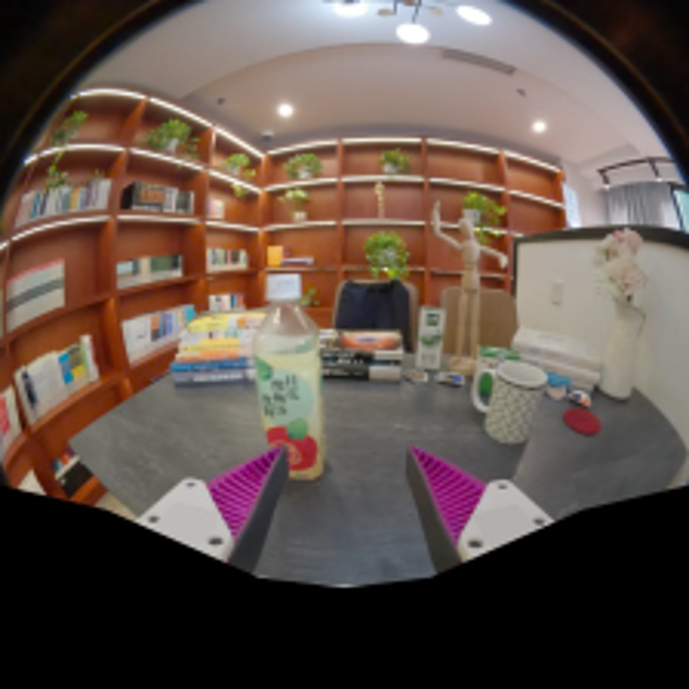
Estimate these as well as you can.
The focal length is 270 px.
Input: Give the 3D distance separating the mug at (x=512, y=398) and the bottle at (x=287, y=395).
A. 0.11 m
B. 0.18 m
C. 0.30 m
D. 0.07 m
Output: C
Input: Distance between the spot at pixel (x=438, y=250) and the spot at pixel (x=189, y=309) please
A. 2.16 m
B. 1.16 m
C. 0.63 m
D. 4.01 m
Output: A
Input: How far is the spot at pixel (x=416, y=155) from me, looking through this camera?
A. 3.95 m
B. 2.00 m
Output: B
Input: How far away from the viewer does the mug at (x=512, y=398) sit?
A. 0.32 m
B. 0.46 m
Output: A
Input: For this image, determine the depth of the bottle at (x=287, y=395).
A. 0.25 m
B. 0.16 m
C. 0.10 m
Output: A
